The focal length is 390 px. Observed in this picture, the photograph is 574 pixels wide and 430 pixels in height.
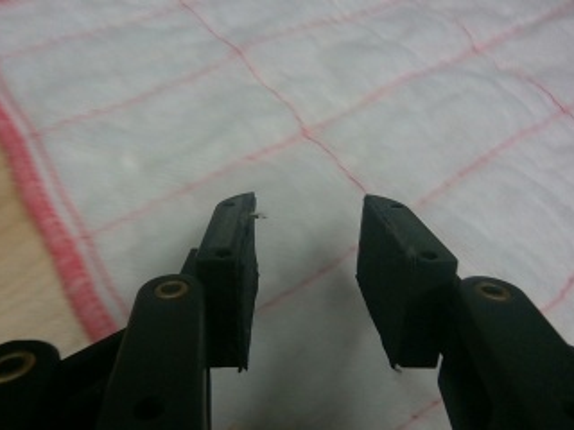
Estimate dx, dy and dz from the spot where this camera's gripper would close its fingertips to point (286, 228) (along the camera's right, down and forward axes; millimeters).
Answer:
(-6, -2, 10)

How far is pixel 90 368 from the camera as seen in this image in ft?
0.20

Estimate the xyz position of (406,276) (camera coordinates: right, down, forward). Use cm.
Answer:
(2.2, 1.1, 7.3)

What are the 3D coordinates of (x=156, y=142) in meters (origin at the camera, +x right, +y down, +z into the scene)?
(-0.046, -0.026, 0.135)

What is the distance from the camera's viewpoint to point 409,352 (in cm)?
7.5

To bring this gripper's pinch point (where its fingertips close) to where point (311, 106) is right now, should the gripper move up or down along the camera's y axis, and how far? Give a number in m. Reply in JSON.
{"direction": "up", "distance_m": 0.048}

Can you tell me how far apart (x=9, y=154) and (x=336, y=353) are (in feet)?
0.41

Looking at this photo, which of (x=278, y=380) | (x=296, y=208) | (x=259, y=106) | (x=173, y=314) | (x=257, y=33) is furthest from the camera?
(x=257, y=33)

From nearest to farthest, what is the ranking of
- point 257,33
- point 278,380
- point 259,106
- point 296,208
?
point 278,380
point 296,208
point 259,106
point 257,33

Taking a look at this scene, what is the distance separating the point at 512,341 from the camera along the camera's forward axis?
57 mm

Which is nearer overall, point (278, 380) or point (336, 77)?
point (278, 380)

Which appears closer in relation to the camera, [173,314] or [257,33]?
[173,314]

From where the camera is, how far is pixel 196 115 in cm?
14.3

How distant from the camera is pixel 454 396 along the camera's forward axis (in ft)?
0.21

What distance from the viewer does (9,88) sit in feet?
0.46

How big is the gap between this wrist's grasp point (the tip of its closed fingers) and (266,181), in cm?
2.9

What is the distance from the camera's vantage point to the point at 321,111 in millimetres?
149

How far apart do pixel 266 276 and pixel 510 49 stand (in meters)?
0.16

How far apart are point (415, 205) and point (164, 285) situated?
92mm

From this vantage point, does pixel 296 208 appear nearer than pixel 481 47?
Yes

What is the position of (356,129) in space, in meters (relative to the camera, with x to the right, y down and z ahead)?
(0.026, -0.032, 0.146)

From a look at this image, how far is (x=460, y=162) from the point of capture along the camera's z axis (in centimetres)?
14.3

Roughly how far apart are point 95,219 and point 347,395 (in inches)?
3.52

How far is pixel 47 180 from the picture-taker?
124 mm

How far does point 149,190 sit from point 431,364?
9.5cm

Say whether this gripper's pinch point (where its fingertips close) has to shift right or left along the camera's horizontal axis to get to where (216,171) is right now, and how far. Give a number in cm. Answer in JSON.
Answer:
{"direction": "left", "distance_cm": 3.0}

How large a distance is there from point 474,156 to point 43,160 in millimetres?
152
